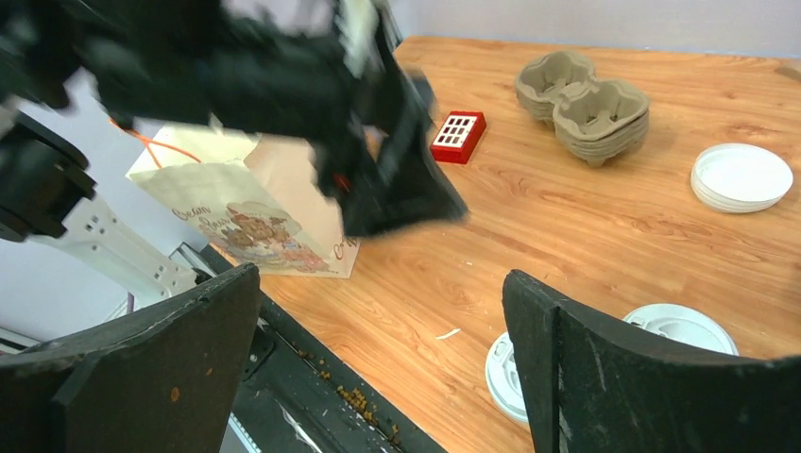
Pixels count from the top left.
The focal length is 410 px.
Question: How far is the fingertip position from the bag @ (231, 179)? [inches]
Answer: 15.4

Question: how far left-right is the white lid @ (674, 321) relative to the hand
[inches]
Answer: right 9.6

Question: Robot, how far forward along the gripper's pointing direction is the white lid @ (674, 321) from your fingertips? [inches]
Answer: 3.0

